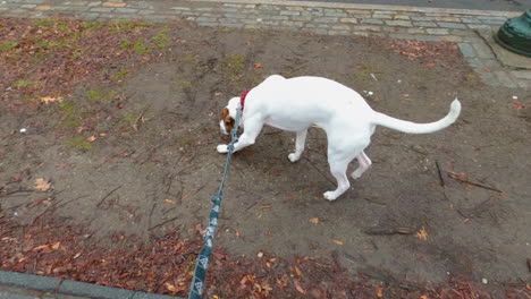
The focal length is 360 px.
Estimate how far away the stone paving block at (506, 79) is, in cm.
562.9
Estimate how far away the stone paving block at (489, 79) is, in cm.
566.4
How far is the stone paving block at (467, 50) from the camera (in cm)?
632.8
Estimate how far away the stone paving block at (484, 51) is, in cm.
631.6
